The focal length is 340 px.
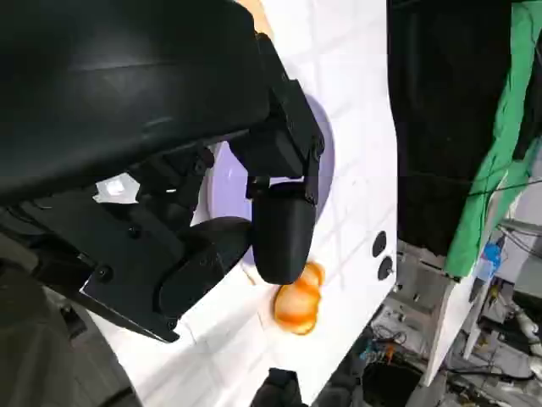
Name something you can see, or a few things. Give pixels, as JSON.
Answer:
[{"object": "plate", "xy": [326, 156]}]

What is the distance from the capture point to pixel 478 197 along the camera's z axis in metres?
0.848

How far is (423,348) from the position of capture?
7.449ft

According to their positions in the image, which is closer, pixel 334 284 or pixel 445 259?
pixel 334 284

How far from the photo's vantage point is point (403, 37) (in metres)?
0.800

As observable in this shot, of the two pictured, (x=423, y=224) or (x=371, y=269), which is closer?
(x=371, y=269)

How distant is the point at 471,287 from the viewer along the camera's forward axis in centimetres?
129.1

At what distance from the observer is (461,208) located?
2.905 ft

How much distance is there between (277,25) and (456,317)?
4.202ft

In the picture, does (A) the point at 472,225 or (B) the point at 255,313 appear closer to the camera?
(B) the point at 255,313

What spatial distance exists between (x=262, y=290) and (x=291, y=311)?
0.053 m

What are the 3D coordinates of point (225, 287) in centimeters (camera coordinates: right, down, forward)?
(-5.6, 9.3, 37.4)

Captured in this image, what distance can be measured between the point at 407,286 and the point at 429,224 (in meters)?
1.694

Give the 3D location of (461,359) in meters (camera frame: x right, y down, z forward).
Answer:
(1.351, 1.122, 2.391)

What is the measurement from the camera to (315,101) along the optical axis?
0.377 meters

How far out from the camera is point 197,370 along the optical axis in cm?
37.1

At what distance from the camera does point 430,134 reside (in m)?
0.855

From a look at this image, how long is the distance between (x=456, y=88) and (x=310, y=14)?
561 mm
